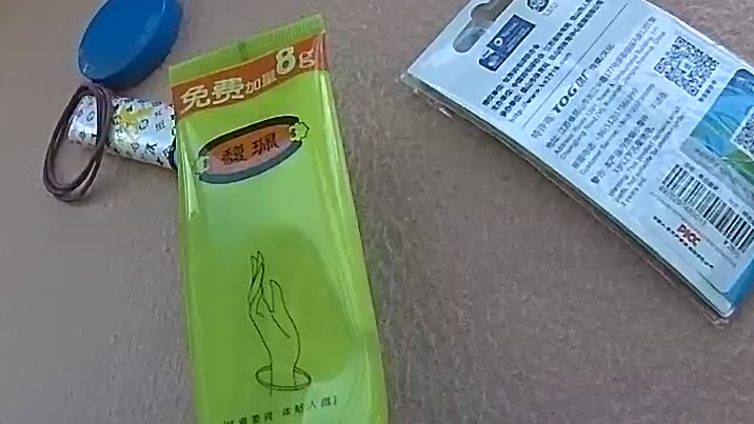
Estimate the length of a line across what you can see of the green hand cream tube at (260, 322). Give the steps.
True span ≈ 4.1 cm
Opposite edges: (185, 333), (373, 306)
Span in the image = √((373 − 185)² + (333 − 306)²) = 190 px
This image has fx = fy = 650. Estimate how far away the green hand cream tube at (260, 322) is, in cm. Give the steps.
Depth = focal length × true span ÷ span in the image = 650 × 4.1 ÷ 190 = 14.0 cm
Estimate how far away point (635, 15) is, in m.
0.142
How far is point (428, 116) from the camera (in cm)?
17.7
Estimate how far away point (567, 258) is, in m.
0.146
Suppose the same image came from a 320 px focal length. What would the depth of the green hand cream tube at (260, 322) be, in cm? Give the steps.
Depth = focal length × true span ÷ span in the image = 320 × 4.1 ÷ 190 = 6.9 cm
